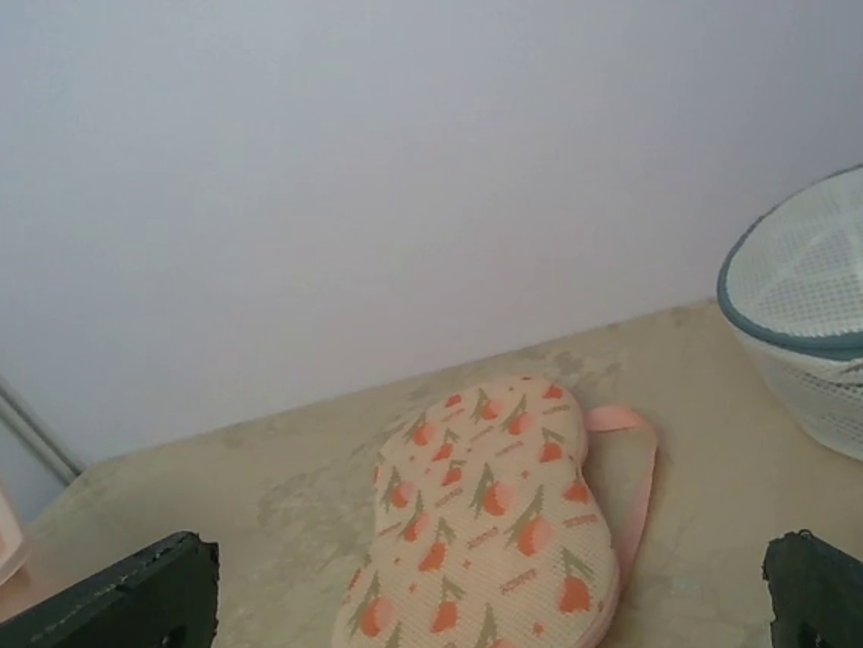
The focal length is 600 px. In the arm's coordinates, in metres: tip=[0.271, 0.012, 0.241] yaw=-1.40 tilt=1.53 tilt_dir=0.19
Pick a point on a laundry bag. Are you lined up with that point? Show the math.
Laundry bag: at (845, 288)
Going straight down, the gripper lands: below the image
Offset right in the image ≈ 0.152 m
Offset up in the image ≈ 0.219 m
Image right, in the arm's axes = (cos(yaw), sin(yaw)) = (cos(-1.40), sin(-1.40)) = (0.170, -0.985)
Image up, in the arm's axes = (-sin(yaw), cos(yaw)) = (0.985, 0.170)
Move = offset right × image right + offset up × image up = 0.152 × (0.170, -0.985) + 0.219 × (0.985, 0.170) = (0.242, -0.112) m
Goal = tip + move = (0.271, 0.012) + (0.242, -0.112) = (0.513, -0.100) m
Distance to move = √(0.242² + (-0.112)²) = 0.267 m
Lined up (within 0.02 m)? 0.267 ≥ 0.02, so no
